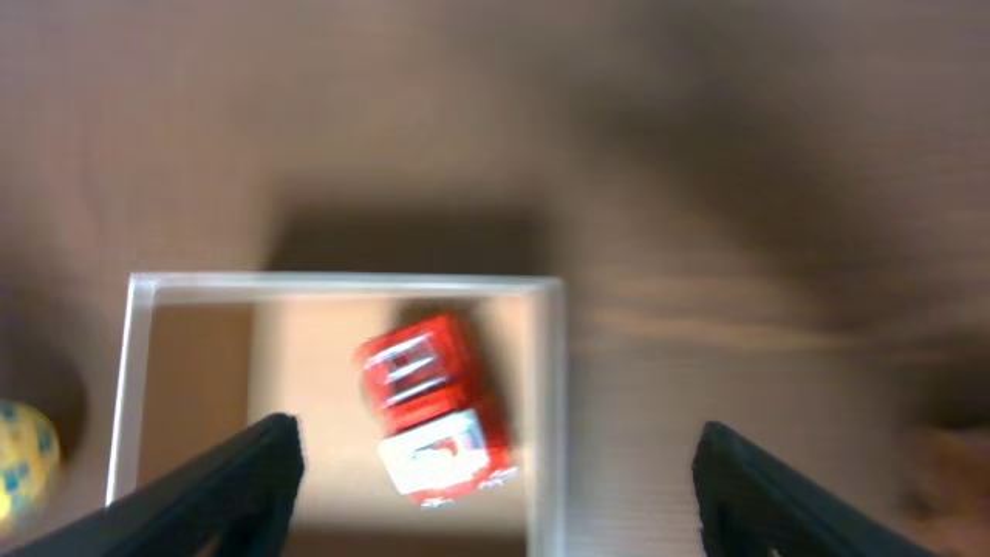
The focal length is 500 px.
> Determine whether the yellow ball at (28, 441) is positioned to the right of the gripper in the frame.
Options: No | Yes
No
> How big is the sideways gap from the hand to the red car at (444, 454), and which way?
Options: 2.2cm right | 2.2cm left
2.2cm left
> Is the red car at (444, 454) still farther away than 6.8cm along the line the tool tip is pointing?
Options: No | Yes
Yes
> How far forward must the end effector still travel before its fingertips draw level with the yellow ball at (28, 441)?
Options: 6.9cm | 14.2cm | 3.4cm | 1.7cm
14.2cm
